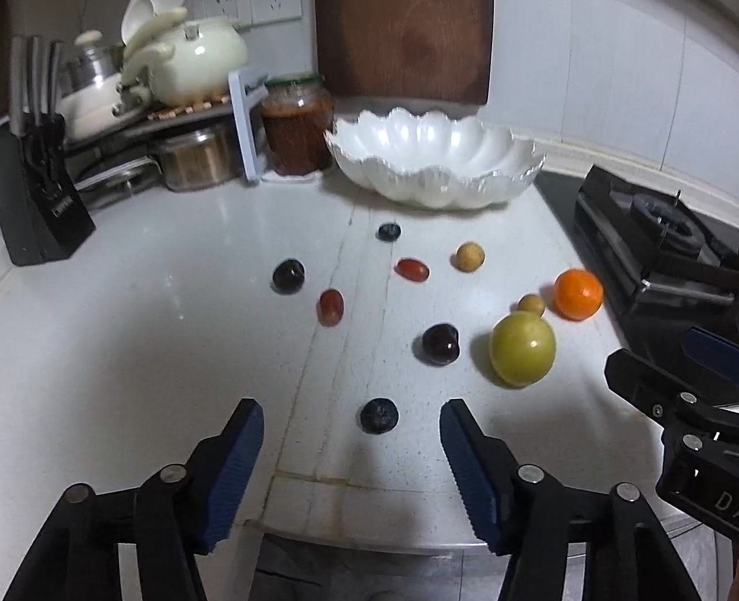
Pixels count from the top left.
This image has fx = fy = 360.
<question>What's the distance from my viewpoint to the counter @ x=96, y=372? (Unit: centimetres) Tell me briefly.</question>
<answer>Looks like 22.6 centimeters.</answer>
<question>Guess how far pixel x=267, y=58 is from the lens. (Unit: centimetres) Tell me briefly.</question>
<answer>Maybe 48.0 centimeters.</answer>
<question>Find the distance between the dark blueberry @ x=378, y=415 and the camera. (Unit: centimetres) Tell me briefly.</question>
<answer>The camera is 19.7 centimeters from the dark blueberry @ x=378, y=415.</answer>
